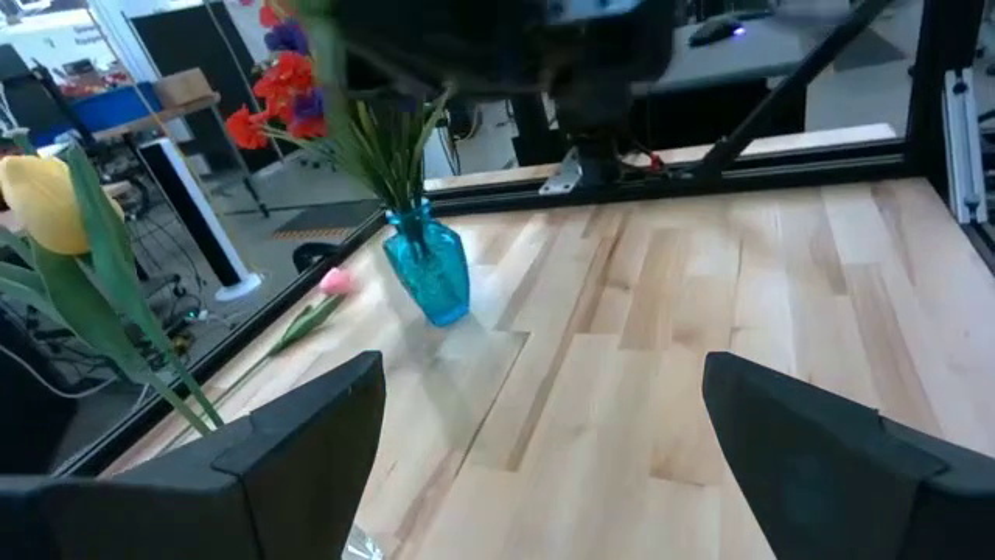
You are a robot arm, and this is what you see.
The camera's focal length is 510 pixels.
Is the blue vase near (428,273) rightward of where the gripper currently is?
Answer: No
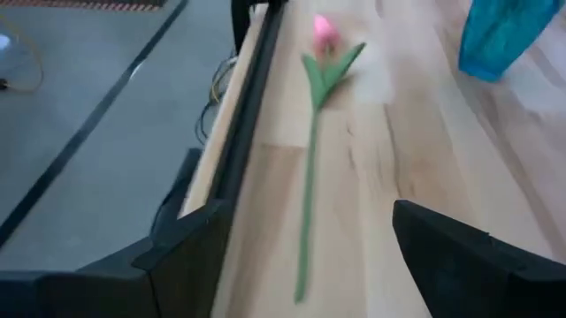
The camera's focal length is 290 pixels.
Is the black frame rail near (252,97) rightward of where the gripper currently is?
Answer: No
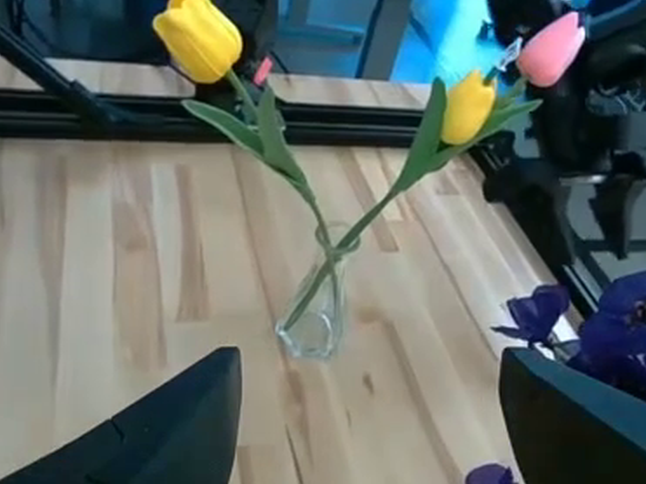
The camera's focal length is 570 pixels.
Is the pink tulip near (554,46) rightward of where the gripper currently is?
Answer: Yes
